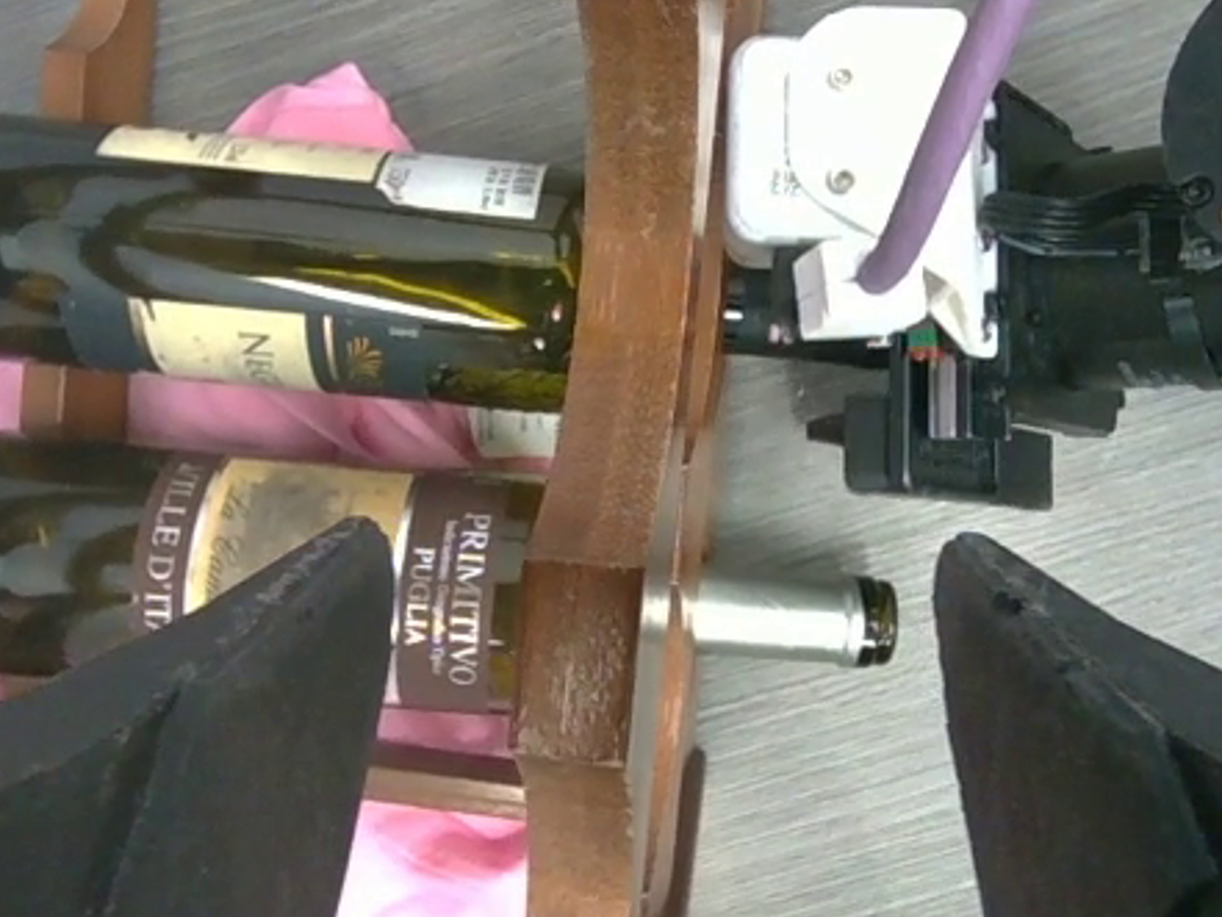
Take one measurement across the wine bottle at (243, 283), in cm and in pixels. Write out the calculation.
Real size ~ 6.9 cm
Endpoints: (234, 380), (258, 140)
Size in pixels = sqrt((258 - 234)**2 + (380 - 140)**2) = 241 px
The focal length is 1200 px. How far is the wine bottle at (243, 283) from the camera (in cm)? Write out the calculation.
Distance from the camera = focal length * real size / size in pixels = 1200 * 6.9 / 241 = 34.4 cm
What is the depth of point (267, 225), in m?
0.33
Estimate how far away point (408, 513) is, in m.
0.34
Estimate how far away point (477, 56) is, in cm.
40.8
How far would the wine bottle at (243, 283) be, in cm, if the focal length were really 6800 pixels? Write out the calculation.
Distance from the camera = focal length * real size / size in pixels = 6800 * 6.9 / 241 = 194.7 cm
